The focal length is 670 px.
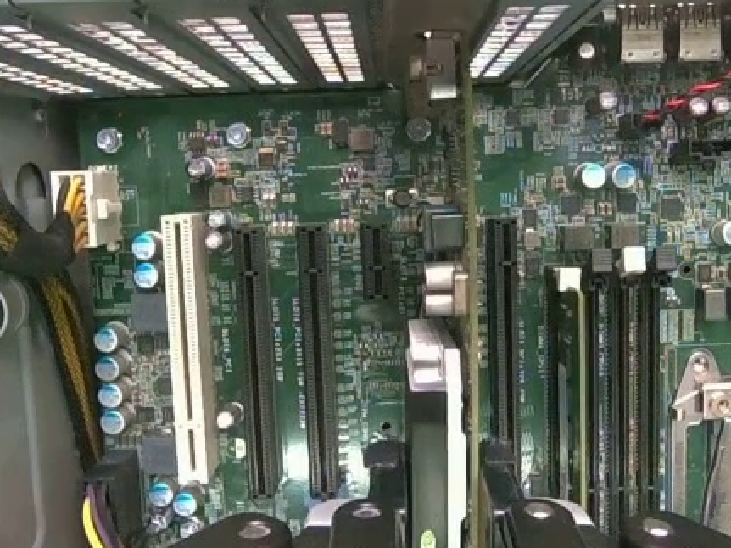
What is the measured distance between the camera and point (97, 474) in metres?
0.220

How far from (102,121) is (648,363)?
197mm

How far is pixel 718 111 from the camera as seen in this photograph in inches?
7.89

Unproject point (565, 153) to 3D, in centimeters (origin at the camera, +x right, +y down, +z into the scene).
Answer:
(6.6, -4.0, 21.4)

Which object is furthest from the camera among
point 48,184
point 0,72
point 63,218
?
point 48,184

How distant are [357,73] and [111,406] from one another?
5.26 inches

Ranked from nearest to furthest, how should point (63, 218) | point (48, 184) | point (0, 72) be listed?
point (0, 72)
point (63, 218)
point (48, 184)

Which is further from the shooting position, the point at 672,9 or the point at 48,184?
the point at 48,184

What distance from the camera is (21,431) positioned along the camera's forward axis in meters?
0.199

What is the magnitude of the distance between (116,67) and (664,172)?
16.8 centimetres

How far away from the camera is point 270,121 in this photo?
0.216m

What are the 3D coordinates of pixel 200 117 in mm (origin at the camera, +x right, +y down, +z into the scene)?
(-53, -51, 217)

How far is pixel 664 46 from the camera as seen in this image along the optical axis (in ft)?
0.645

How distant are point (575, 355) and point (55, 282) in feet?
0.537

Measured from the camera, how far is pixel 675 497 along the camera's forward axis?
22.5 cm

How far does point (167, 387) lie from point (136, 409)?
12 millimetres

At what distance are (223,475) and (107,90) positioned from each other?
129 millimetres

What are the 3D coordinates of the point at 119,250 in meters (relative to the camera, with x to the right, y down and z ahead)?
(-0.080, -0.008, 0.223)

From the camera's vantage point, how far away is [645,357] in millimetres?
220

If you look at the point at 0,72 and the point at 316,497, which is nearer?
the point at 0,72

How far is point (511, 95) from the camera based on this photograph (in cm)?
21.2

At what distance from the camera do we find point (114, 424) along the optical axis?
22.6 centimetres
